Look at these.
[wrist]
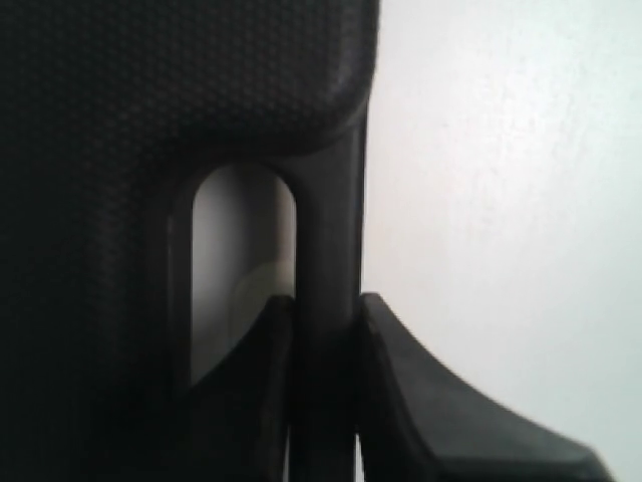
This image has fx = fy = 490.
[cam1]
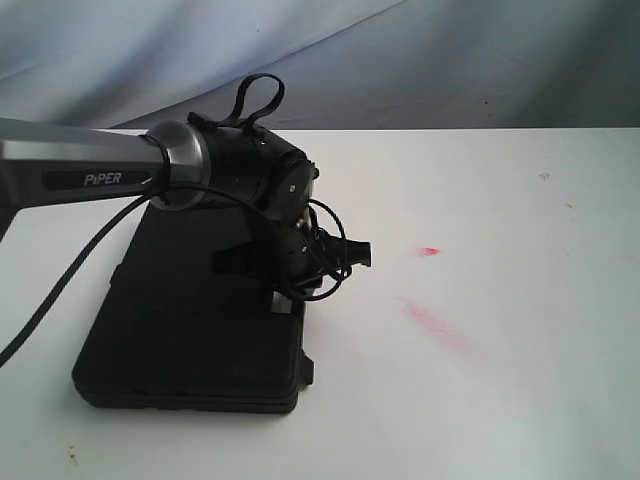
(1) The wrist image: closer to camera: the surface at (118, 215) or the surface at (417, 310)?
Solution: The surface at (118, 215).
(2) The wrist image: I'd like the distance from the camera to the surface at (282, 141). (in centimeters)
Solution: Approx. 8.6 cm.
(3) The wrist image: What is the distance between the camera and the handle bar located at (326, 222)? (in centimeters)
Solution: Approx. 9.6 cm.
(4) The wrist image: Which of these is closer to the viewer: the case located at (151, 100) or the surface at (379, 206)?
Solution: The case located at (151, 100).
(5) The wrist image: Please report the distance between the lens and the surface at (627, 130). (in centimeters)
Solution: Approx. 13.8 cm.
